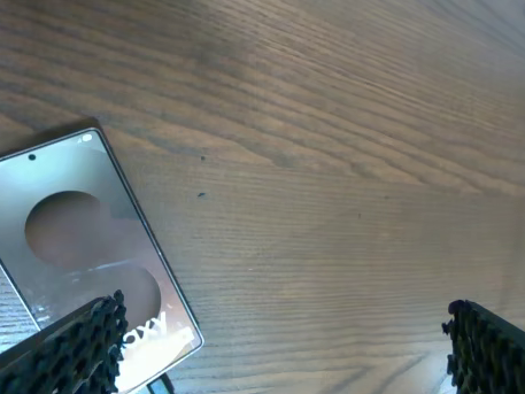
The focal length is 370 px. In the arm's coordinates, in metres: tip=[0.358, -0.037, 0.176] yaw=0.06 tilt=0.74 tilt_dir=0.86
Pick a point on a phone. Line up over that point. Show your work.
Phone: at (48, 199)
Going straight down, the gripper lands at: (150, 251)
Error right in the picture ≈ -0.056 m
Error up in the picture ≈ 0.032 m
Picture right, in the arm's axes = (cos(yaw), sin(yaw)) = (cos(0.06), sin(0.06)) = (0.998, 0.060)
Picture up, in the arm's axes = (-sin(yaw), cos(yaw)) = (-0.060, 0.998)
Move = error right × picture right + error up × picture up = -0.056 × (0.998, 0.060) + 0.032 × (-0.060, 0.998) = (-0.058, 0.029) m
New position = tip + move = (0.358, -0.037) + (-0.058, 0.029) = (0.300, -0.008) m
Distance to move = √((-0.058)² + 0.029²) = 0.065 m
Lined up to begin with (within 0.02 m)? 0.065 ≥ 0.02, so no
